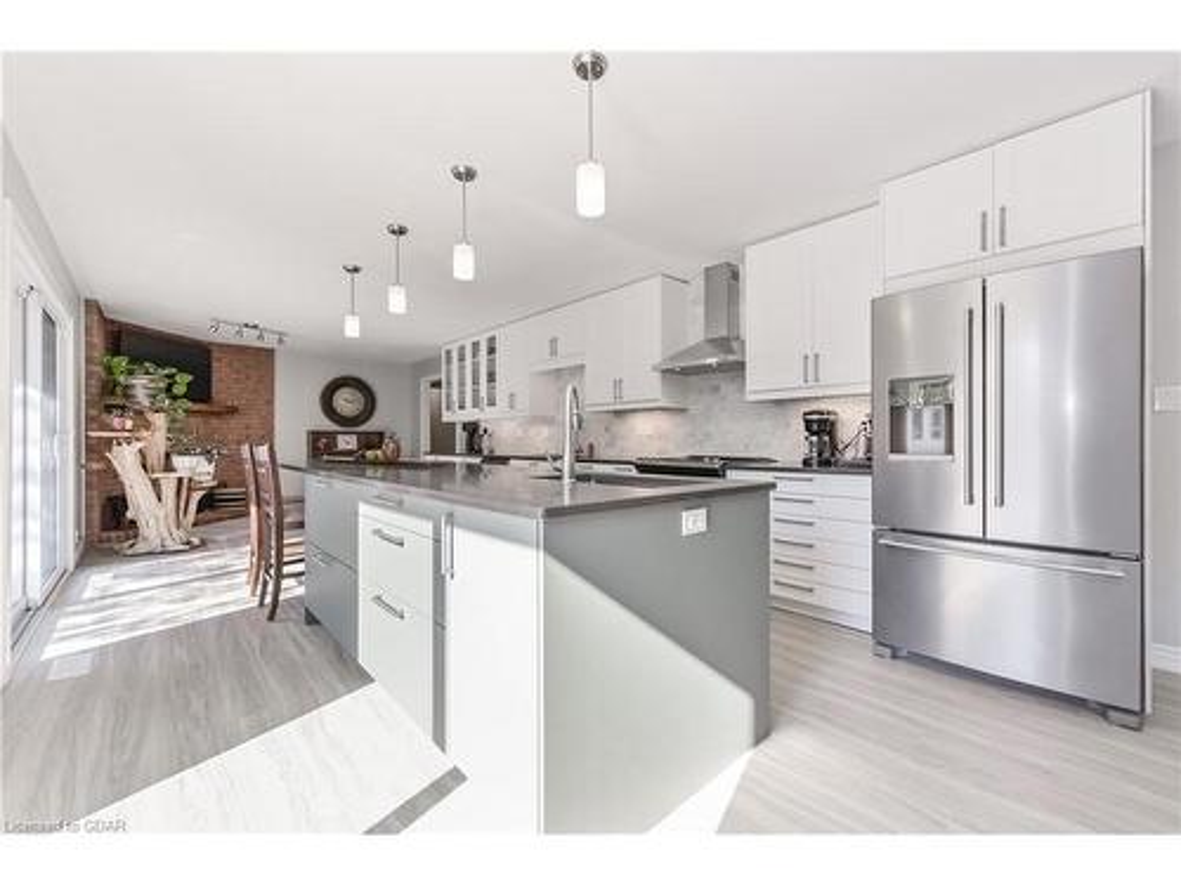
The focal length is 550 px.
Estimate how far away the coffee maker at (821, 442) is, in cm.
348.2
